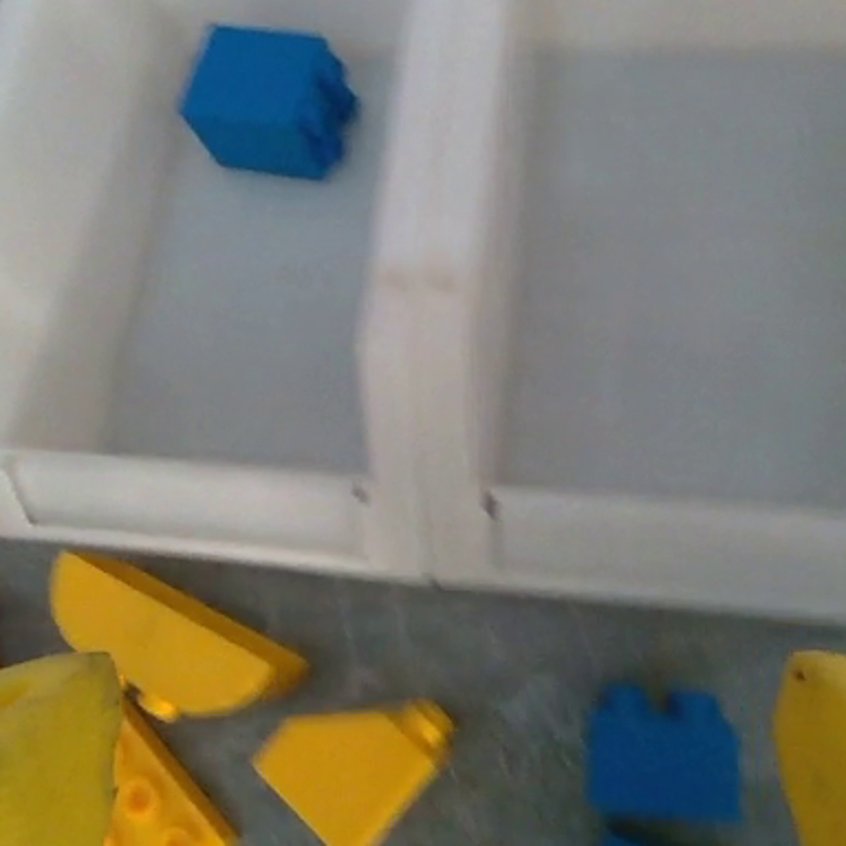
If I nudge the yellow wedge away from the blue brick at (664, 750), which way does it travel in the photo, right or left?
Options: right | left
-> left
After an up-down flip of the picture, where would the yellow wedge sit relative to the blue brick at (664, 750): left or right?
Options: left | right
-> left
